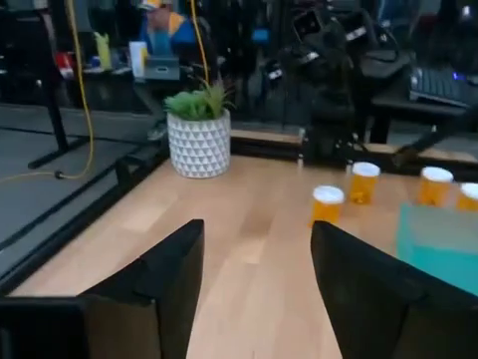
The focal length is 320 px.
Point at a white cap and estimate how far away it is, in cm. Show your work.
Pixel: (328, 193)
Opposite edges: (313, 194), (344, 194)
Apparent size = 344 - 313 = 31 px
Actual size ~ 4.8 cm
Depth = focal length * actual size / apparent size = 320 * 4.8 / 31 = 49.5 cm
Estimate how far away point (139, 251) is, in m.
0.485
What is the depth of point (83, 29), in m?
2.884
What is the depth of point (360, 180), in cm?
59.1
